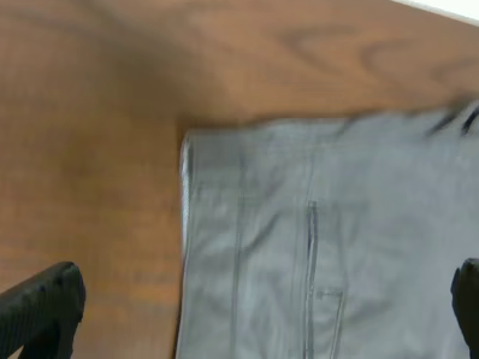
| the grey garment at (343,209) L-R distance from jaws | Right: 6.7 centimeters |
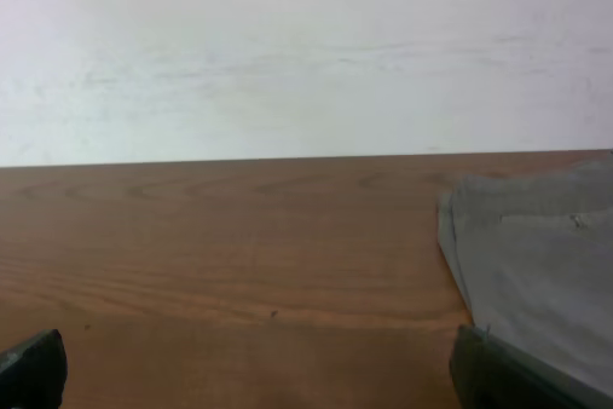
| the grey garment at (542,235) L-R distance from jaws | Right: 27.5 centimeters |
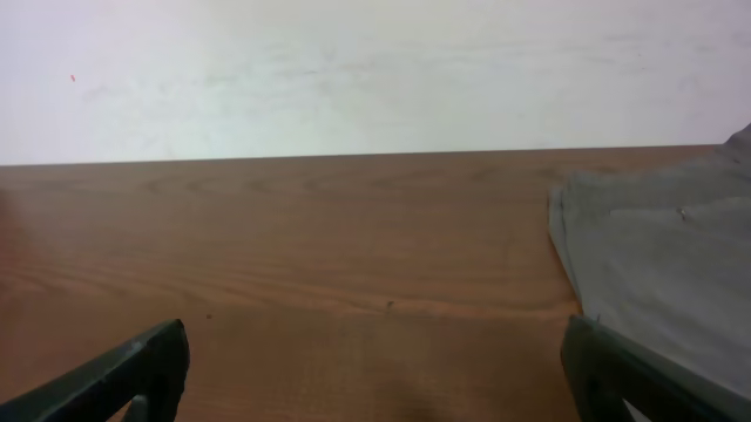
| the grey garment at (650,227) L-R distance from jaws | Right: 27.6 centimeters |
